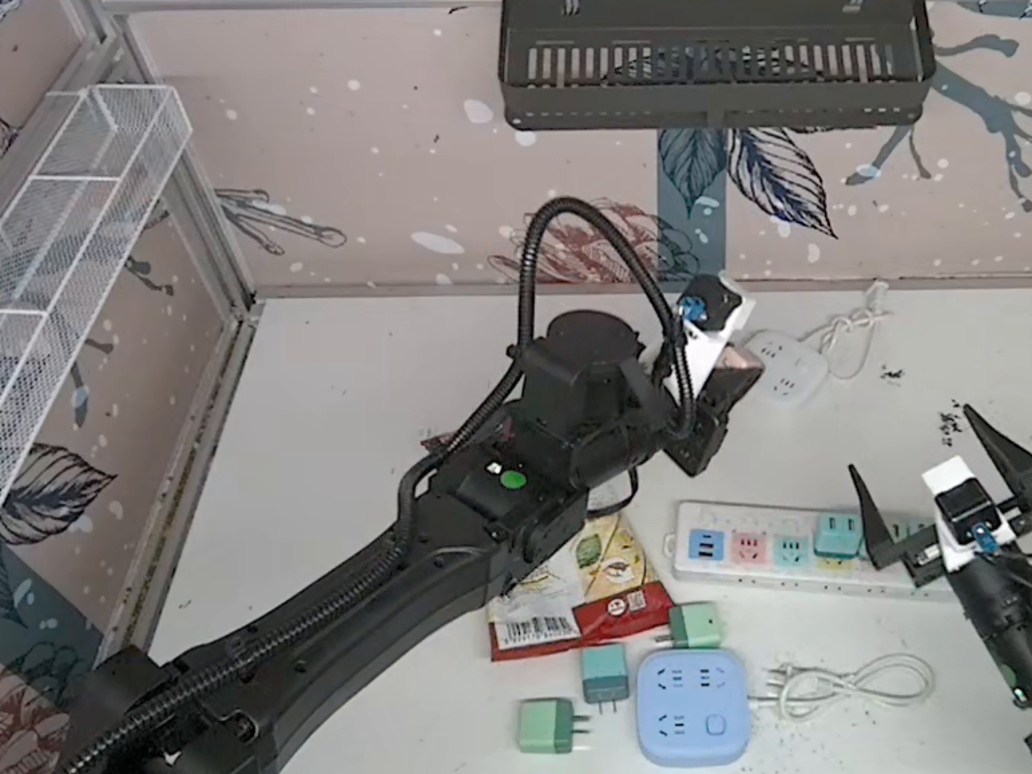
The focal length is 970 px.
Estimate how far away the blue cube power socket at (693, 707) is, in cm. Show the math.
Edge pixels: (635, 707), (751, 707)
Physical span ≈ 10.6 cm
Apparent span = 751 − 635 = 116 px
Depth = focal length × physical span / apparent span = 970 × 10.6 / 116 = 88.6 cm
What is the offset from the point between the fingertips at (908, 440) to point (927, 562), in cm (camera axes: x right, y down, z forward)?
-0.3, 8.3, -6.1
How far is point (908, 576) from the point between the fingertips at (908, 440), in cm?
11.0
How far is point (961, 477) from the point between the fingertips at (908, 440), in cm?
12.3
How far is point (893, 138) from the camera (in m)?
1.124
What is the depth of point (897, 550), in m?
0.695
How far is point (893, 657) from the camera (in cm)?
92.0
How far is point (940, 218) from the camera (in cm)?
120.6
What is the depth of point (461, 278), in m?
1.271
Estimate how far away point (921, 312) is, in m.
1.183
